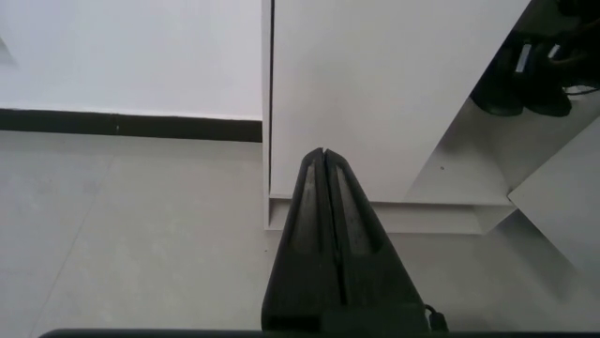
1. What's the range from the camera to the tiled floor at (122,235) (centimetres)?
The camera is 53.0 centimetres from the tiled floor at (122,235).
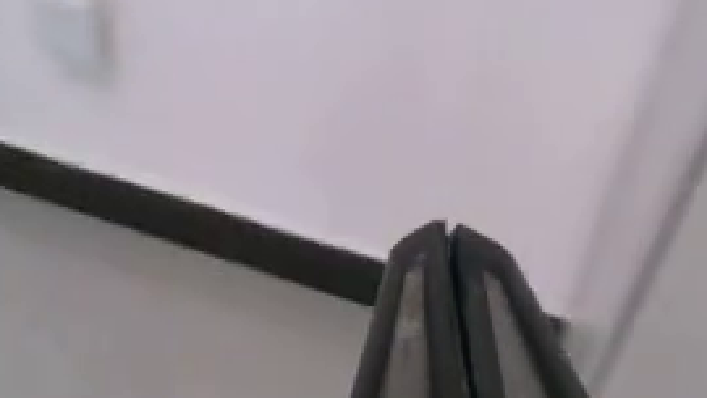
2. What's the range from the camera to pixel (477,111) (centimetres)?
The camera is 63.9 centimetres from pixel (477,111).
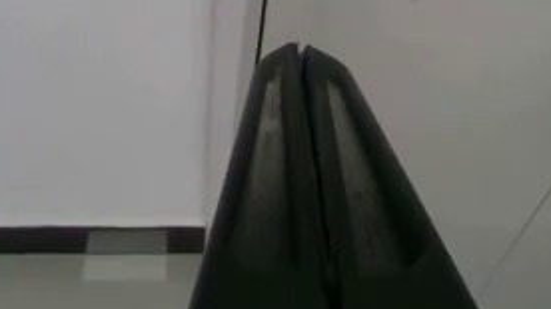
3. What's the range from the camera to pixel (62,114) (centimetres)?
The camera is 67.0 centimetres from pixel (62,114).
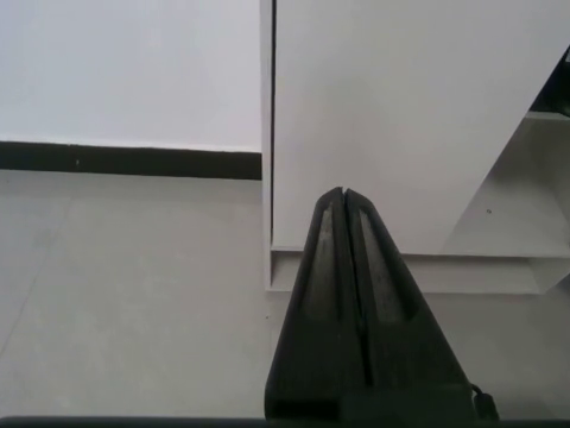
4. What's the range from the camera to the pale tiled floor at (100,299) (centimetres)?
The camera is 54.8 centimetres from the pale tiled floor at (100,299).
